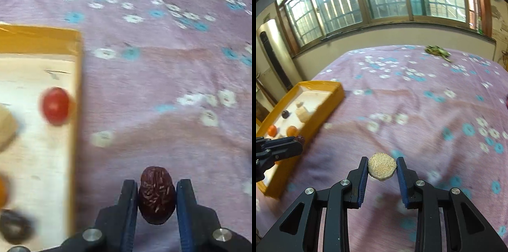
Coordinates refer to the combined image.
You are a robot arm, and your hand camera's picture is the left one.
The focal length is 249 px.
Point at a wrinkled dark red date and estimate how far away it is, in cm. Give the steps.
Location: (156, 194)
Endpoints: (157, 166), (157, 225)
Apparent span = 225 − 166 = 59 px
True span ≈ 2.9 cm
Distance = focal length × true span ÷ apparent span = 249 × 2.9 ÷ 59 = 12.2 cm
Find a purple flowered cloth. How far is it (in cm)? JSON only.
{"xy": [200, 70], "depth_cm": 28.6}
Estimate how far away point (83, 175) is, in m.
0.18
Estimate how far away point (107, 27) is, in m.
0.30
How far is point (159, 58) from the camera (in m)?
0.28
